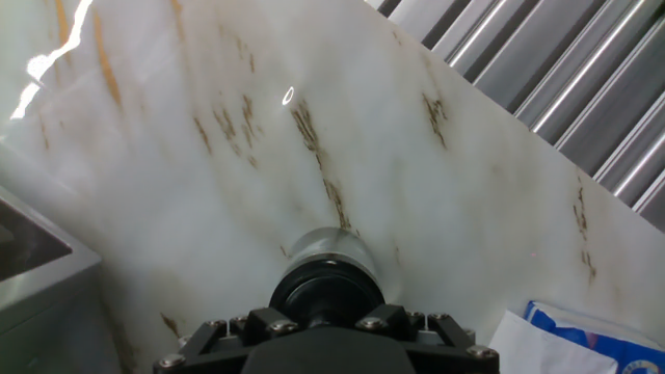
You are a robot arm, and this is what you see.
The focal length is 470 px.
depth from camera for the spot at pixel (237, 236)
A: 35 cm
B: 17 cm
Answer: A: 35 cm
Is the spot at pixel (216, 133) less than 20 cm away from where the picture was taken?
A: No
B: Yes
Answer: A: No
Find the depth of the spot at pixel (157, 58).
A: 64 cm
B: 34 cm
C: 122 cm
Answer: B: 34 cm
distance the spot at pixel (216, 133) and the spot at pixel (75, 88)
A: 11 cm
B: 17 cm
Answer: A: 11 cm
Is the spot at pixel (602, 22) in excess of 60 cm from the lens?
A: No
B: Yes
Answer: A: No
